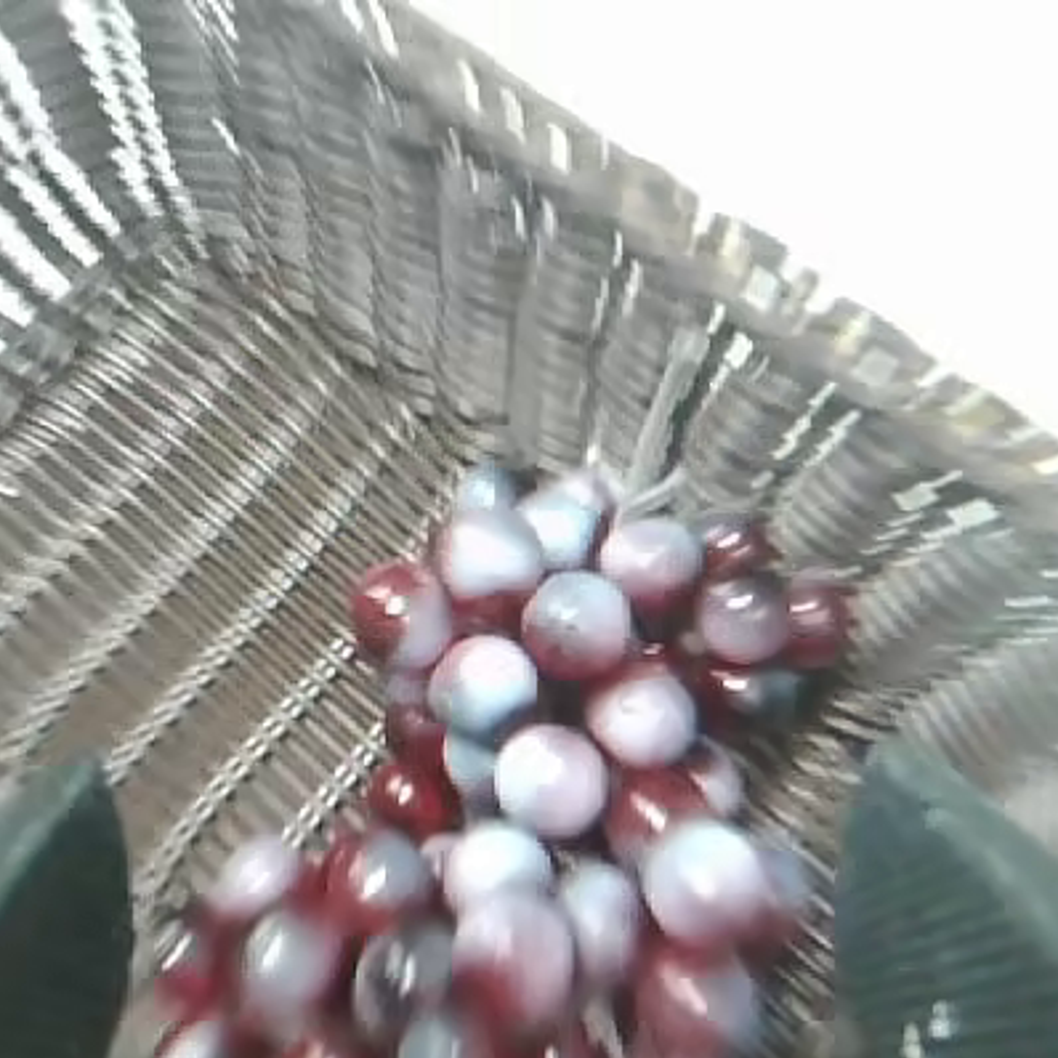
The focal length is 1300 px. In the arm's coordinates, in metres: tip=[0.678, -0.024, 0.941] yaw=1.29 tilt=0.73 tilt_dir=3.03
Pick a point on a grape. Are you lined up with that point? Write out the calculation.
Grape: pixel (522, 851)
Going straight down, the gripper lands at: (563, 910)
Error right in the picture ≈ -0.007 m
Error up in the picture ≈ 0.010 m
Picture right, in the arm's axes = (cos(yaw), sin(yaw)) = (cos(1.29), sin(1.29)) = (0.277, 0.961)
Picture up, in the arm's axes = (-sin(yaw), cos(yaw)) = (-0.961, 0.277)
Move = error right × picture right + error up × picture up = -0.007 × (0.277, 0.961) + 0.010 × (-0.961, 0.277) = (-0.012, -0.004) m
Target = tip + move = (0.678, -0.024) + (-0.012, -0.004) = (0.666, -0.028) m
Length of the move = √((-0.012)² + (-0.004)²) = 0.013 m
Lined up (within 0.02 m)? 0.013 < 0.02, so yes
